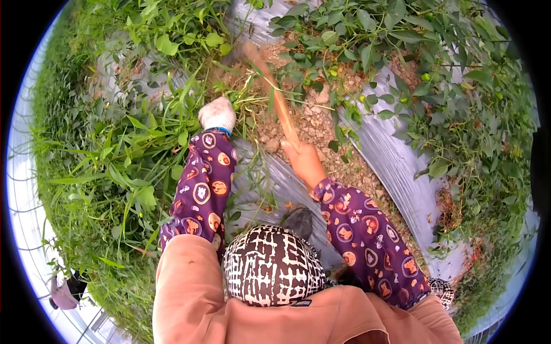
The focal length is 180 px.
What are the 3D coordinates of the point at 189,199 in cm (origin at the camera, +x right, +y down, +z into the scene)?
(-14.7, 4.5, 27.1)

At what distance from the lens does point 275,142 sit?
516 millimetres

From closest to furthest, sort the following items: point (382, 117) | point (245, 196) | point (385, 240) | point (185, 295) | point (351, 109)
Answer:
point (185, 295)
point (385, 240)
point (382, 117)
point (351, 109)
point (245, 196)

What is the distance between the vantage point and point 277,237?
19.8cm

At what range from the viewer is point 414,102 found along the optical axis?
0.35m

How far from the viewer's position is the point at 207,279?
17.5cm

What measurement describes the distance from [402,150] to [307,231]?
15.15 inches

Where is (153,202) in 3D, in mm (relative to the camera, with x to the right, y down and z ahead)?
(-260, 62, 303)

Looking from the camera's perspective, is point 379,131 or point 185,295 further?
point 379,131

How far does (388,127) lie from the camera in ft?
1.31

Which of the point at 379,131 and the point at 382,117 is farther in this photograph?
the point at 379,131

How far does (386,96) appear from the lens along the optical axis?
1.240ft

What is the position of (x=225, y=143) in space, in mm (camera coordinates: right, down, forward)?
(-114, -66, 378)

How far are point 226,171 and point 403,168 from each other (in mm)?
493

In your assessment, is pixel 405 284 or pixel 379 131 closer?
pixel 405 284

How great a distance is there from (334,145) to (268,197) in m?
0.23

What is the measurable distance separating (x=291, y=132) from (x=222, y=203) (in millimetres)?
231

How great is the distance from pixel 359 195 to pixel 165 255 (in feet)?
1.14

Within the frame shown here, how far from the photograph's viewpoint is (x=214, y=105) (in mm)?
428

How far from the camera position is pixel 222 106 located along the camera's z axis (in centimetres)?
43.1

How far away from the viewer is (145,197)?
29.7 cm

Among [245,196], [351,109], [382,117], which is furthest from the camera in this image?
[245,196]

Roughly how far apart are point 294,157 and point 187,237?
0.918 feet
